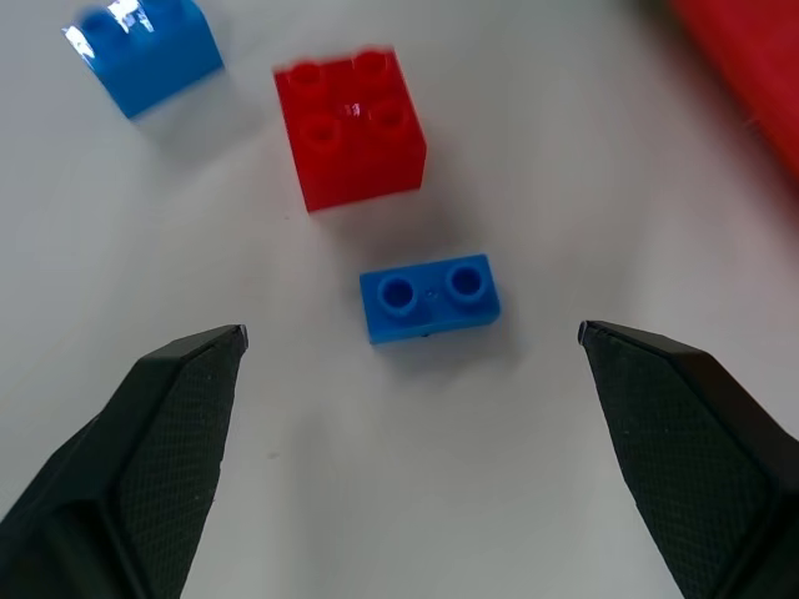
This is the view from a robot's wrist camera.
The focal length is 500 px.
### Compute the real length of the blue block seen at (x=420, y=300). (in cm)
3.4

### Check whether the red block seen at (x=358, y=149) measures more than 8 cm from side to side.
No.

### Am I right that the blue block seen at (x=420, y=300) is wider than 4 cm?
No.

